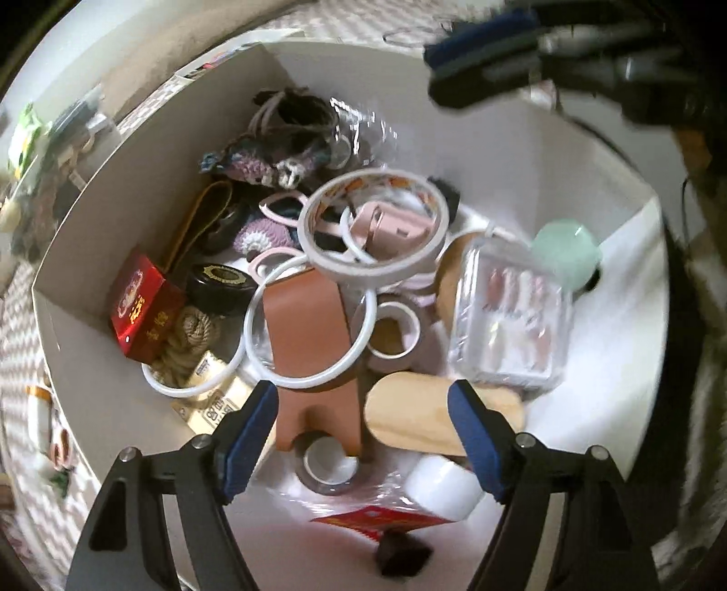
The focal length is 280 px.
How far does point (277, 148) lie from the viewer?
0.540 ft

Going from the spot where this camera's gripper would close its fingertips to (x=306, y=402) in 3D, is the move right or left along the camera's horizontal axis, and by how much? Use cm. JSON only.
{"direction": "left", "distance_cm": 2.8}

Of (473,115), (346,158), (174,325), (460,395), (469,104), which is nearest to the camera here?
(469,104)

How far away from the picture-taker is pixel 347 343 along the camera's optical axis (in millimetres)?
141

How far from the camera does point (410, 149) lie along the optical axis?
7.23 inches

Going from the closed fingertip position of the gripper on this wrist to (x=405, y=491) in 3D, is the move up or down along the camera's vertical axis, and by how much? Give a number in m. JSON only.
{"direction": "down", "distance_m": 0.057}

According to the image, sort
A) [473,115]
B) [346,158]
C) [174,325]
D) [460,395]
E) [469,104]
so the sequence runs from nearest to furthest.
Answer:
[469,104] < [460,395] < [473,115] < [174,325] < [346,158]

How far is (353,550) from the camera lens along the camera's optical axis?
0.125 meters

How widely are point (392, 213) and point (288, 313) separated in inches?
3.40

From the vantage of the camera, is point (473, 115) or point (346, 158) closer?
point (473, 115)

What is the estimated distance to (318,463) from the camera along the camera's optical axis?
0.134m

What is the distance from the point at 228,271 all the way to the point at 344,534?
19.1cm

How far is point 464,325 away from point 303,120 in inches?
7.18

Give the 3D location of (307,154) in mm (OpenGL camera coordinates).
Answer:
(-39, 114, -176)

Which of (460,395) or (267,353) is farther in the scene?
(267,353)

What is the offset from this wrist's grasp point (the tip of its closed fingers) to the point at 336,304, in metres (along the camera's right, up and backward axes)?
(-0.013, 0.038, -0.017)

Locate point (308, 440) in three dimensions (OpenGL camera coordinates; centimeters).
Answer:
(-2.8, -6.8, -13.5)

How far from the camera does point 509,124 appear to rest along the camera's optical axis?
0.116m

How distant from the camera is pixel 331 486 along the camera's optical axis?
0.435 feet

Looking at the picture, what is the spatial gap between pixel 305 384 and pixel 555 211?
0.619ft

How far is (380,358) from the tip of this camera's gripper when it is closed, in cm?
1.7

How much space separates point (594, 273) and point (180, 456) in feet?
0.723

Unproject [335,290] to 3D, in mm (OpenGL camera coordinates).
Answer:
(-14, 11, -150)

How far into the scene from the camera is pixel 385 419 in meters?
0.128

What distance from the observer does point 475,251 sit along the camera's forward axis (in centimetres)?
14.0

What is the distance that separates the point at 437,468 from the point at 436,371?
0.179 ft

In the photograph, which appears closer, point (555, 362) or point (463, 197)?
point (555, 362)
